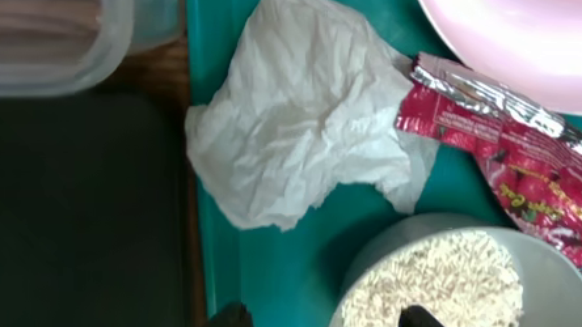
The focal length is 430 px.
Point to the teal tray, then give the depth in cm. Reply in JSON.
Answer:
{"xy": [275, 268], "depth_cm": 21.9}

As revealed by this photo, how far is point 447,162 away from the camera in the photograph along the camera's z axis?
0.659 feet

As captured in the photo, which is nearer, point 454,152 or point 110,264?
point 454,152

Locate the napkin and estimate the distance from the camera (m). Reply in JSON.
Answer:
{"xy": [300, 119], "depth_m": 0.159}

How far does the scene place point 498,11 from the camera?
168mm

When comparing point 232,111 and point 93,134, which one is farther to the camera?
point 93,134

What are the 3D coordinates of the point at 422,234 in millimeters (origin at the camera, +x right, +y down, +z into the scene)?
(55, 30, 173)

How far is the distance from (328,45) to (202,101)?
0.06 m

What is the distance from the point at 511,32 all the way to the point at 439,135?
2.22 inches

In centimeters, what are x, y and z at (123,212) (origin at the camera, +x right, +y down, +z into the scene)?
(-8.0, 2.4, 21.3)

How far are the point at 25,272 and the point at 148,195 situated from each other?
77 millimetres

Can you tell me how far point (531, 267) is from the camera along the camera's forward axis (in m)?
0.19

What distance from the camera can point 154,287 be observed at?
0.732ft

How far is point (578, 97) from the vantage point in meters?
0.17

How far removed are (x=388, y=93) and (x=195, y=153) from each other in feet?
0.25

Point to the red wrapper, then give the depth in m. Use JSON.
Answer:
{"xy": [523, 165], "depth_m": 0.180}

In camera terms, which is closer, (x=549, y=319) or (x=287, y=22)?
(x=287, y=22)

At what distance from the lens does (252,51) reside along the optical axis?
0.533ft

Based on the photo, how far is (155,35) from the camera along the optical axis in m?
0.16

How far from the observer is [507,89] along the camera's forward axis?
0.16 metres

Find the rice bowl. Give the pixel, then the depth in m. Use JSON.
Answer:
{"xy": [561, 321], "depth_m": 0.182}
